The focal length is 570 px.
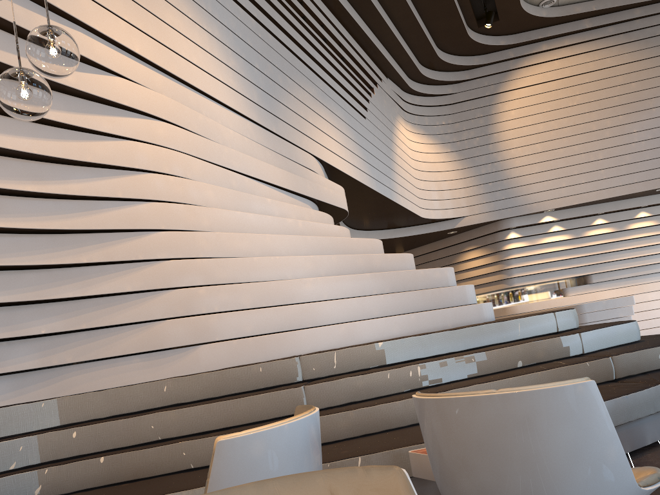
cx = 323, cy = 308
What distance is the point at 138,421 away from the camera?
10.7 ft

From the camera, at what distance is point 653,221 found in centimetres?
1100

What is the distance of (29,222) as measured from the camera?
9.80 ft

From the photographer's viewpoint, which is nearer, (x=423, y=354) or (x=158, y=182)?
(x=158, y=182)

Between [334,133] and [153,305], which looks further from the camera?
[334,133]

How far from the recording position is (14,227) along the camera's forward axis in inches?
115

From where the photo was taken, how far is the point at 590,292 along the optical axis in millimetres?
11956

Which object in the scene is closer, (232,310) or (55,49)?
(55,49)

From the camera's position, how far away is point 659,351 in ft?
13.4

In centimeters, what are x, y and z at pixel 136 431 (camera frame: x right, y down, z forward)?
(-106, 70, 324)

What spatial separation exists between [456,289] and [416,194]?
18.3ft

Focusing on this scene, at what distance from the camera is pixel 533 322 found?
14.5ft

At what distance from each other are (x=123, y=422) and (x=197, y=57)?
8.55 feet

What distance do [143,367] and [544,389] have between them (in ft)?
8.28

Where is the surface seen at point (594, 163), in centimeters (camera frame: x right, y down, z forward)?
(491, -264, 1030)

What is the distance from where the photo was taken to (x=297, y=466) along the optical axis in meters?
1.64

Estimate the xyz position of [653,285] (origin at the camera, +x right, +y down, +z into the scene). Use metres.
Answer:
(6.66, -0.48, 11.45)

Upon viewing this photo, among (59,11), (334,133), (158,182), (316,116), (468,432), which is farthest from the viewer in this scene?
(334,133)

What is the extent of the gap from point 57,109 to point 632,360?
3.97 meters

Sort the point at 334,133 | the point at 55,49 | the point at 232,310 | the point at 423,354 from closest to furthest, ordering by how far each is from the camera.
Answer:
the point at 55,49 < the point at 232,310 < the point at 423,354 < the point at 334,133

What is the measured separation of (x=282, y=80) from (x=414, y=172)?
5.15 meters

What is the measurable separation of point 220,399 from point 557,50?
10062mm

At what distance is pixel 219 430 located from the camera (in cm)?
337
